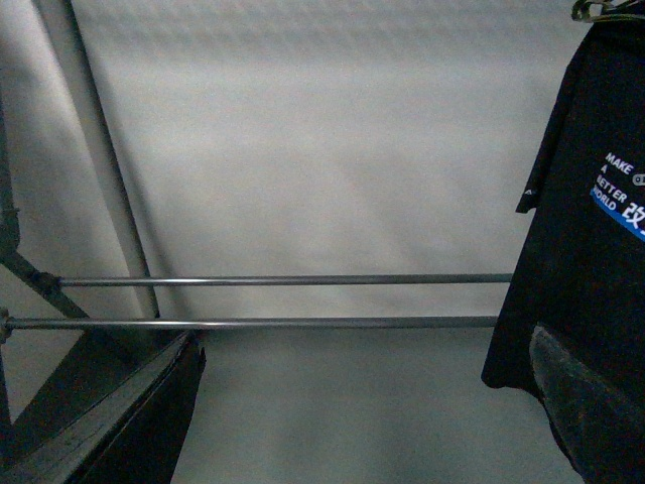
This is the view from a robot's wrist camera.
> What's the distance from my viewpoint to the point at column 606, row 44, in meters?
0.553 meters.
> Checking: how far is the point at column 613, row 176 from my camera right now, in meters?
0.568 meters.
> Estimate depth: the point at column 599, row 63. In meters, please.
0.564 meters.
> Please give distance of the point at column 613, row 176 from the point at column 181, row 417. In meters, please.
0.671 meters.
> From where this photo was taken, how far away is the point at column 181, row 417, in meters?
0.087 meters.
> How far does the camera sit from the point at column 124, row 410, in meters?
0.072 meters.
